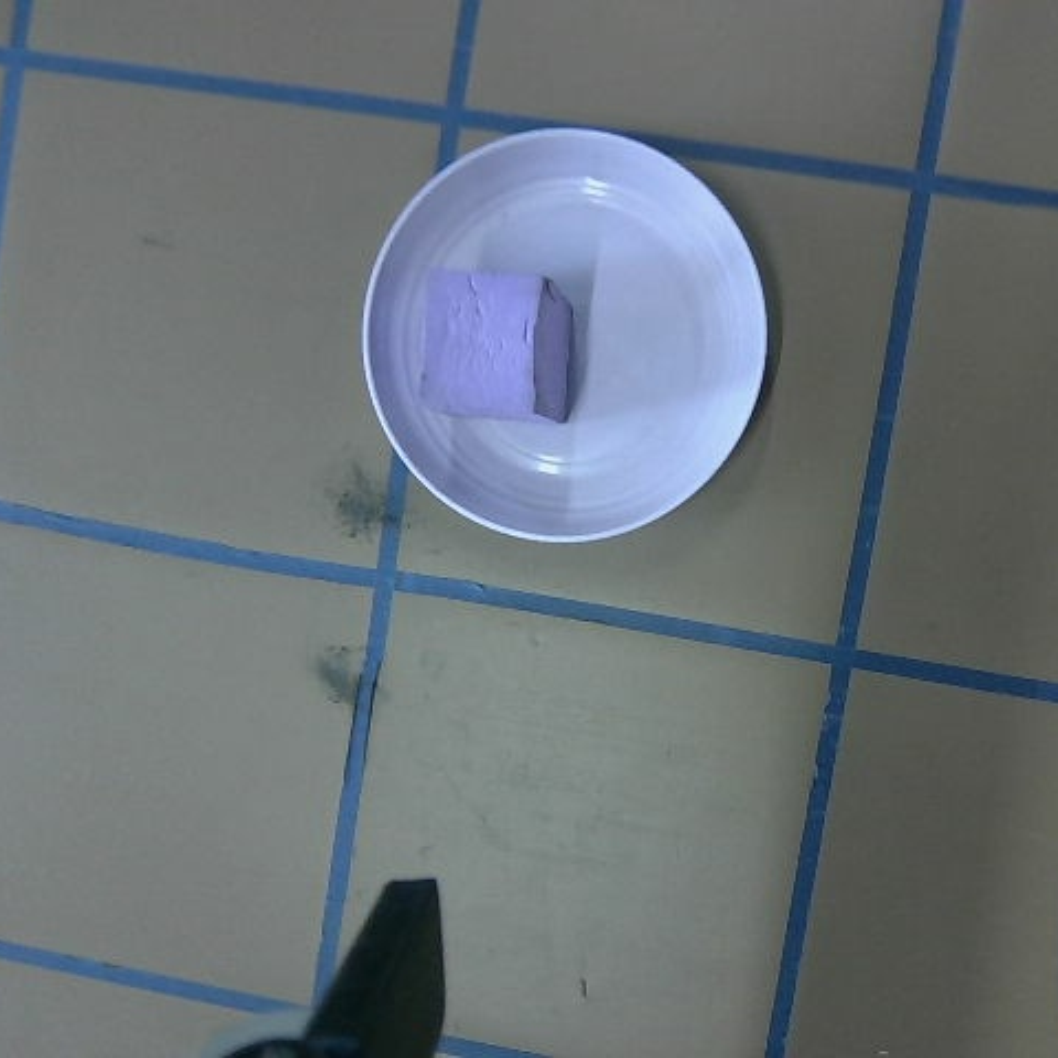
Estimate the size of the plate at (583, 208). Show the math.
Physical span ≈ 20.1 cm
Edges: (565, 128), (565, 541)
Span in pixels = 541 - 128 = 413 px
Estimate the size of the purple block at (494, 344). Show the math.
Physical span ≈ 7.1 cm
Edges: (426, 341), (569, 349)
Span in pixels = √((569 - 426)² + (349 - 341)²) = 143 px
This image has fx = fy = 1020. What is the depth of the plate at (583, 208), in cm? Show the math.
Distance from the camera = focal length · physical span / span in pixels = 1020 · 20.1 / 413 = 49.6 cm
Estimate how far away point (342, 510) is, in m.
0.534
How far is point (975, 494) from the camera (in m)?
0.510
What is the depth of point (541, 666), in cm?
52.9
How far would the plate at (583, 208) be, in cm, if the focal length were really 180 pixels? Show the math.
Distance from the camera = focal length · physical span / span in pixels = 180 · 20.1 / 413 = 8.8 cm
